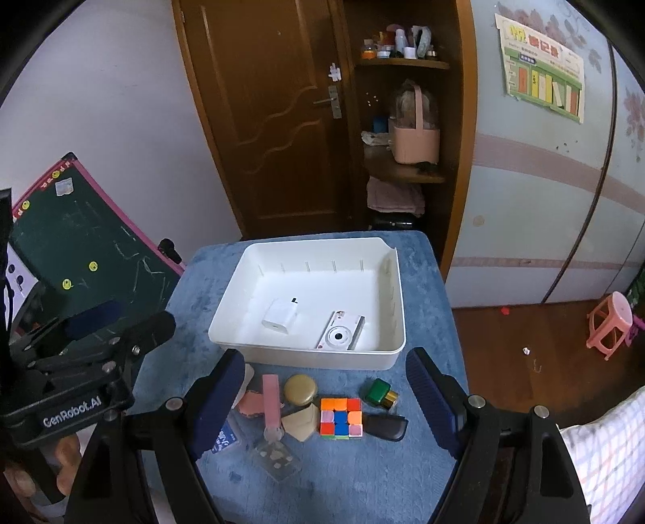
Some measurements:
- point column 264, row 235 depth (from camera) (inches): 68.8
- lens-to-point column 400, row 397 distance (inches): 13.6
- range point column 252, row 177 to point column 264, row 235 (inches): 18.0
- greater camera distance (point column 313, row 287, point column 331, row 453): point column 313, row 287
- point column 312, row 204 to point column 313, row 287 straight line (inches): 44.4
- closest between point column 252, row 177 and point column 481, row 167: point column 481, row 167
